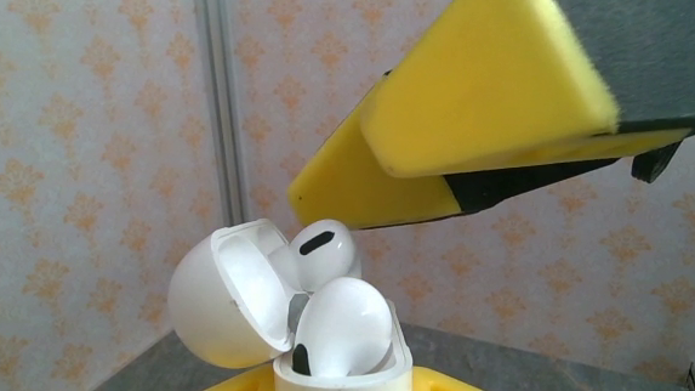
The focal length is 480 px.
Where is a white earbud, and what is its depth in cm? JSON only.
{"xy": [343, 330], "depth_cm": 7.5}
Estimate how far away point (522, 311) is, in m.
0.711
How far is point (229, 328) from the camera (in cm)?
7.8
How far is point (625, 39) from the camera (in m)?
0.075
